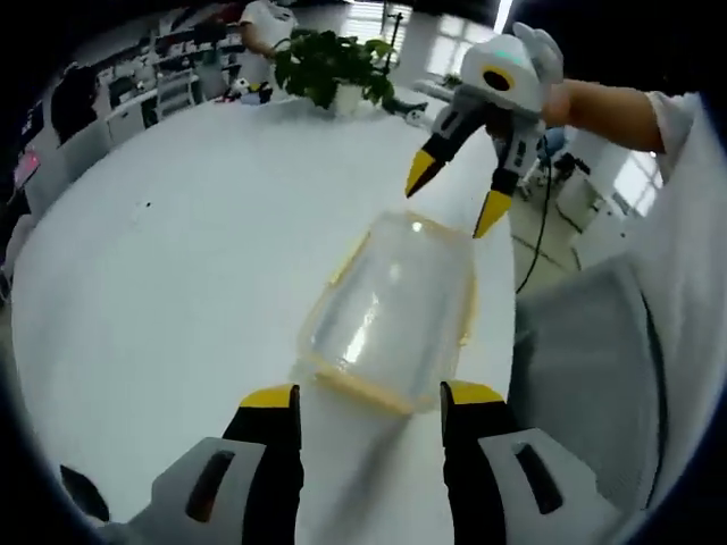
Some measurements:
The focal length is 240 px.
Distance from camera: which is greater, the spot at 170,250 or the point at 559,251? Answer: the point at 559,251
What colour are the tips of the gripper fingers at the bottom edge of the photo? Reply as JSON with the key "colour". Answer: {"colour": "yellow"}
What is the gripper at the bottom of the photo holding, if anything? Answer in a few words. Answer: Nothing; its jaws are open.
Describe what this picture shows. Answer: A wide-angle view from a gripper shows a shallow, clear-looking container with tan edges on a white table, with a second hand-held gripper reaching in from the right and a leafy plant and people in the room behind.
